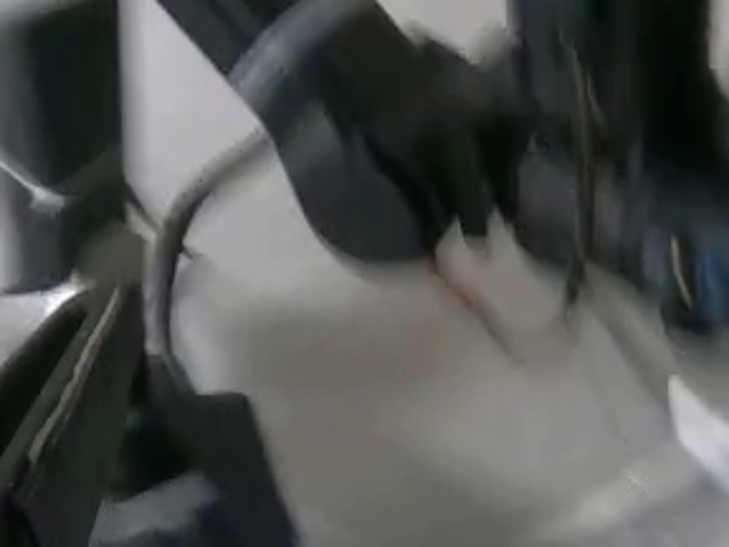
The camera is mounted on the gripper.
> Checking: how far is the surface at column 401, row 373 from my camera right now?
32.8in
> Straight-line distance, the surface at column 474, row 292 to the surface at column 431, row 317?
1.9in
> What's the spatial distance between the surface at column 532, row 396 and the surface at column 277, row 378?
11.1in
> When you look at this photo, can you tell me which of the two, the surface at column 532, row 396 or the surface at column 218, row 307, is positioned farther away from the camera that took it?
The surface at column 532, row 396
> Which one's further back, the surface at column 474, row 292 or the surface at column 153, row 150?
The surface at column 474, row 292
